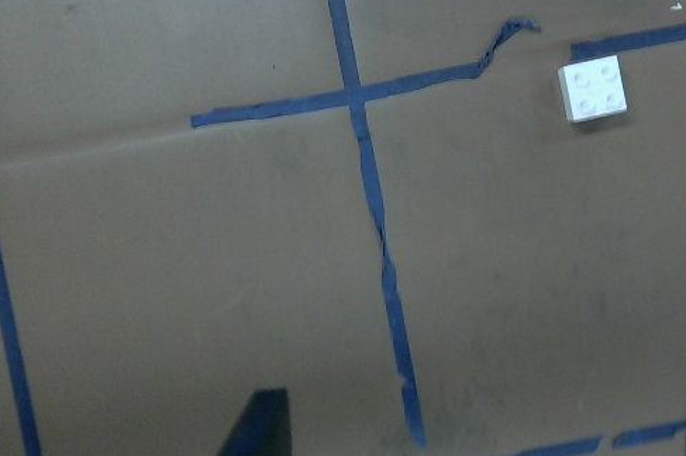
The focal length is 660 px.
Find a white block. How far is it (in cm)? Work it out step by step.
Pixel: (592, 82)
Opposite edges: (563, 95), (621, 83)
Size in pixels = √((621 − 563)² + (95 − 83)²) = 59 px
True size ≈ 3.4 cm
Distance from the camera = focal length × true size / size in pixels = 660 × 3.4 / 59 = 38.0 cm
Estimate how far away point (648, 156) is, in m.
0.398
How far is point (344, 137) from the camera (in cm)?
40.1
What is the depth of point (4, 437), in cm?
40.8
